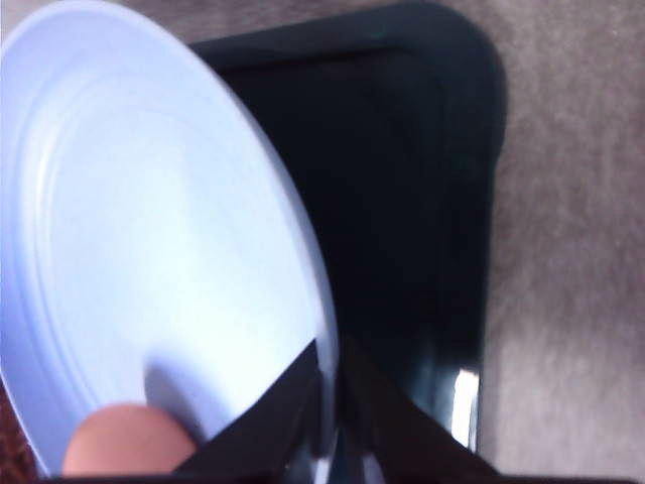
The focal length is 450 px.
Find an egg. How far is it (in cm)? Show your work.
Position in the image: (126, 439)
Endpoints: (70, 441), (191, 437)
Span in the image = sqrt((191 - 70)**2 + (441 - 437)**2) = 121 px
Real span ~ 4.4 cm
Depth = focal length * real span / span in the image = 450 * 4.4 / 121 = 16.4 cm
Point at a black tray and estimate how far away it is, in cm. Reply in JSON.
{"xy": [379, 103], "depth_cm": 12.2}
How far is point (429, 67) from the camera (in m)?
0.111
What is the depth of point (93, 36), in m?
0.138
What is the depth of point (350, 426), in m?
0.093
